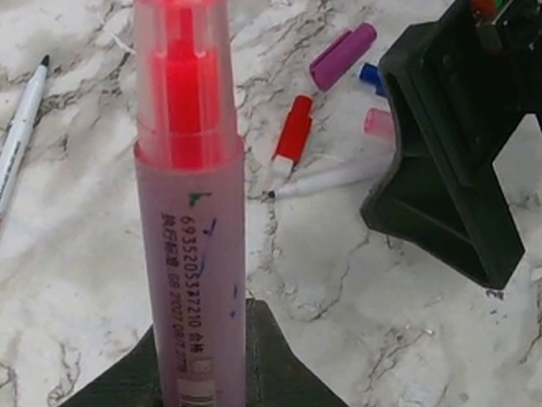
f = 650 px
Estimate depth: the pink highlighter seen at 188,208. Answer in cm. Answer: 6.3cm
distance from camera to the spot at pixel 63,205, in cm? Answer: 29.3cm
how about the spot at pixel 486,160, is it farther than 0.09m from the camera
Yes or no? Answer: Yes
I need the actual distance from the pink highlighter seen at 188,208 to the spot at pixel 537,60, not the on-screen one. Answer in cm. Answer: 16.6cm
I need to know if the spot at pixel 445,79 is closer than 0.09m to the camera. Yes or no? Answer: No
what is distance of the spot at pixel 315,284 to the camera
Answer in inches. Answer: 12.1in
